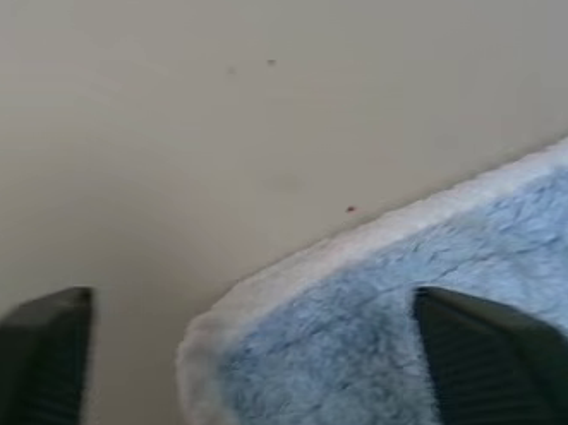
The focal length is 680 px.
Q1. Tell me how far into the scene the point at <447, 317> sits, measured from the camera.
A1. I'd say 9.2 cm.

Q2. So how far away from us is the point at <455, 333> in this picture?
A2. The point at <455, 333> sits about 9.1 cm away.

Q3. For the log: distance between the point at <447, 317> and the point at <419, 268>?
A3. Around 2.9 cm, point to point.

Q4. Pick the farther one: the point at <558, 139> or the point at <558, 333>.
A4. The more distant is the point at <558, 139>.

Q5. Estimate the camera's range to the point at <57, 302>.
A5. The camera is 8.4 cm from the point at <57, 302>.

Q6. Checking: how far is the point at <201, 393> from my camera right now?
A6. 10.2 cm.

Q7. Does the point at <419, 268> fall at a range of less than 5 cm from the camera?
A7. Nope

